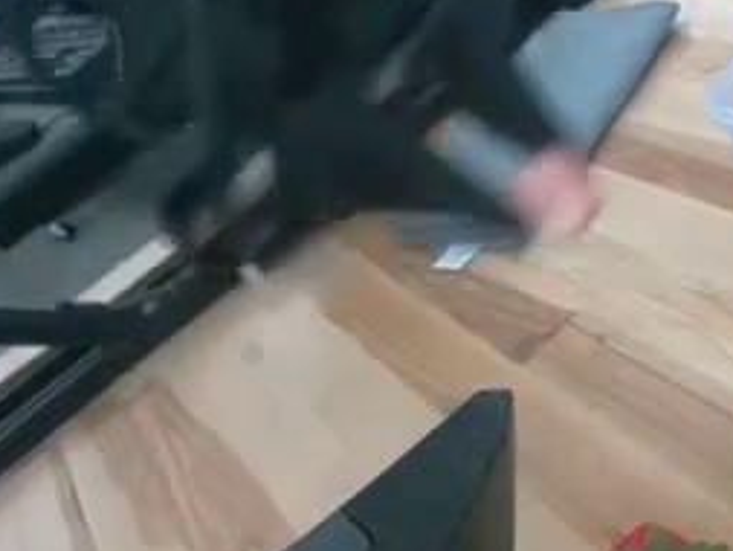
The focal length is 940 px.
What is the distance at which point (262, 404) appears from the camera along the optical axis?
1.871 ft

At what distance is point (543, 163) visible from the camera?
31.1 centimetres

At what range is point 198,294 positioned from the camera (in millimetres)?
706

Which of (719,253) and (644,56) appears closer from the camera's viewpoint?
(719,253)

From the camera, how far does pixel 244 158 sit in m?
0.312

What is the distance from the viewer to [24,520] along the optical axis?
0.620 meters

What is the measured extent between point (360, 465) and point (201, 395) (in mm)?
171

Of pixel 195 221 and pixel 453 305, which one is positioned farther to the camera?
pixel 453 305

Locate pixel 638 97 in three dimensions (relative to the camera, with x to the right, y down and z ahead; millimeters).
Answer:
(178, -117, 598)

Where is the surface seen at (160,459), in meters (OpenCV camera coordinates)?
(-0.117, 0.108, 0.589)

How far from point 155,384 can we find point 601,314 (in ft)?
1.073

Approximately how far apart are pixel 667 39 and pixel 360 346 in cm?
30.4

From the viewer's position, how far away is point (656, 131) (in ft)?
1.819

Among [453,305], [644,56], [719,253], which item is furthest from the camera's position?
[644,56]

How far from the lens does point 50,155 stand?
1009mm

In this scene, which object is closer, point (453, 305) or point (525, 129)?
point (525, 129)

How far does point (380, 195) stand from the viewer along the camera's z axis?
1.048 feet

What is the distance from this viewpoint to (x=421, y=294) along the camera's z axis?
0.566 m

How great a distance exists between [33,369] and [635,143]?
461 millimetres

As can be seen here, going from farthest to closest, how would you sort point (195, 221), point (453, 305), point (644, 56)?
1. point (644, 56)
2. point (453, 305)
3. point (195, 221)

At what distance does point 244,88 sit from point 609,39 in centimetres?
40.5

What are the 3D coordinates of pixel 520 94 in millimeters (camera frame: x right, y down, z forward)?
(53, -62, 320)

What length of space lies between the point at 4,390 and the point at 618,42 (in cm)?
50.2
